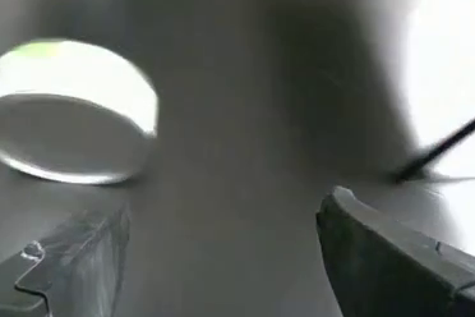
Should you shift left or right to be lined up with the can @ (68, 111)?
The can @ (68, 111)? left.

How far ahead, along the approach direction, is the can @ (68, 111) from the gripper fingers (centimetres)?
Around 8.2 cm forward.

